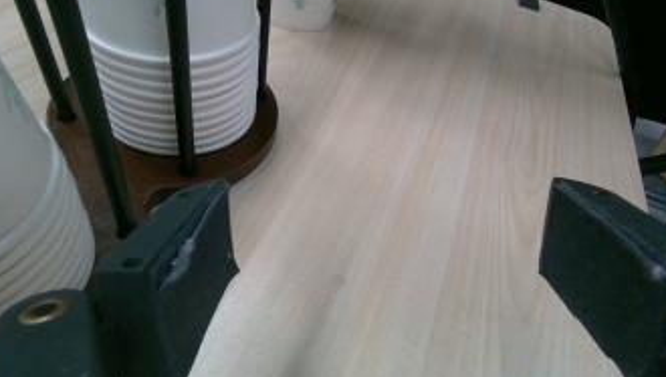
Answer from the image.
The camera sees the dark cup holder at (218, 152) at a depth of 0.205 metres.
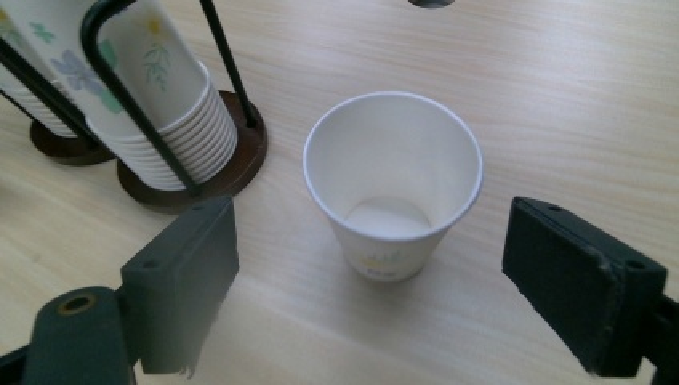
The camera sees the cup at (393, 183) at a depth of 0.213 metres.
